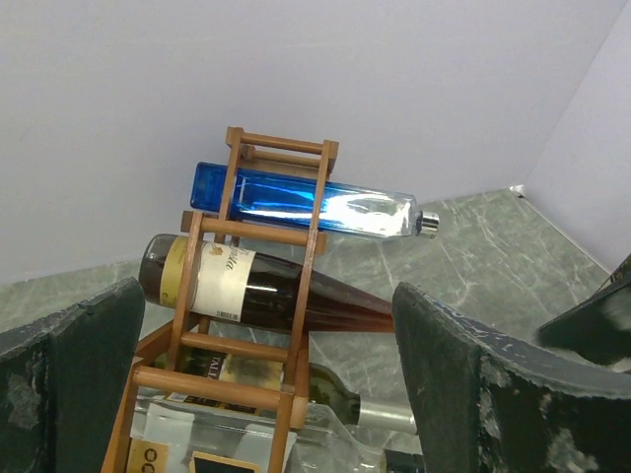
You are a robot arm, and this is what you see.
Moving straight along its axis, the tool tip reaches the level of the blue bottle at (364, 212) after 0.277 metres.
I need to move sideways to line up with the green bottle at (207, 364), and the move is 0.068 metres to the left.
Ignoring sideways offset, the dark wine bottle at (245, 280) is ahead of the fingertips along the gripper's axis by 0.143 metres.
The forward distance from the fingertips along the gripper's axis to the wine rack at (286, 401) is 0.007 metres.
